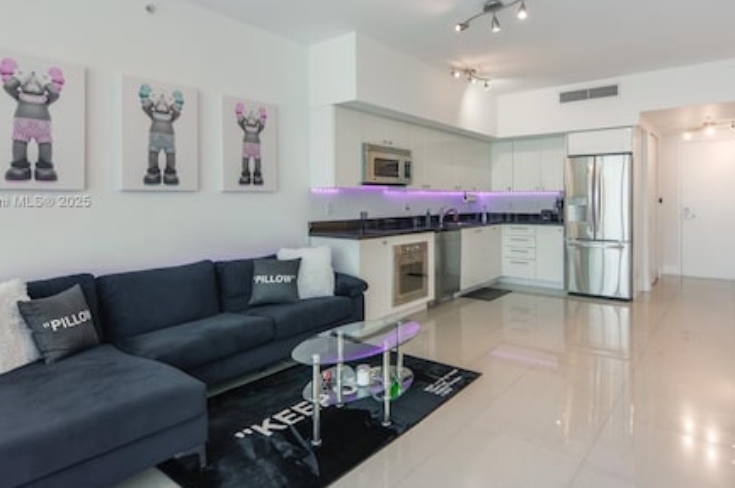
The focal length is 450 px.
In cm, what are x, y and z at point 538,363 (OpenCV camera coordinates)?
(134, 91, 341)

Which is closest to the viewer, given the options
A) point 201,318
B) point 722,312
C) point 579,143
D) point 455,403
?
point 455,403

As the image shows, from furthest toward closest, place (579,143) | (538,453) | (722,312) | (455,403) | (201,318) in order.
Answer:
(579,143), (722,312), (201,318), (455,403), (538,453)

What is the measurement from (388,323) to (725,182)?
20.5ft

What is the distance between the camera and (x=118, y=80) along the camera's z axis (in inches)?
126

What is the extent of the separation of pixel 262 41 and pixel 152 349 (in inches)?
107

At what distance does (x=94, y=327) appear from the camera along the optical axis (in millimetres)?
2891

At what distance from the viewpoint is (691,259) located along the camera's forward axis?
6.47 m

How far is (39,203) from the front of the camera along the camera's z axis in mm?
2985

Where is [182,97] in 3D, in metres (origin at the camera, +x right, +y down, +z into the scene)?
(-1.39, -1.14, 3.52)

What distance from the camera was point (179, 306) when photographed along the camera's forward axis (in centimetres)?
334

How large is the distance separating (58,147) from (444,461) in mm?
2958

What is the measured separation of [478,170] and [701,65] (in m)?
2.98

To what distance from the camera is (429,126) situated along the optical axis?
5.34m

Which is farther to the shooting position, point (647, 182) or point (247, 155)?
point (647, 182)

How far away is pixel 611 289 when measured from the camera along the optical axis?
17.4ft

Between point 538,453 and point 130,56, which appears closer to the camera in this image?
point 538,453

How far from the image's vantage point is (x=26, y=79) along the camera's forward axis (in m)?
2.84

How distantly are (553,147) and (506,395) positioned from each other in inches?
168

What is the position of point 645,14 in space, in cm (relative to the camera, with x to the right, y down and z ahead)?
(226, -186, 322)

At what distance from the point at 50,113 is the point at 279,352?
2131mm

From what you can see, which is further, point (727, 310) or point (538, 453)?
point (727, 310)

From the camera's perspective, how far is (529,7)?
10.6 ft
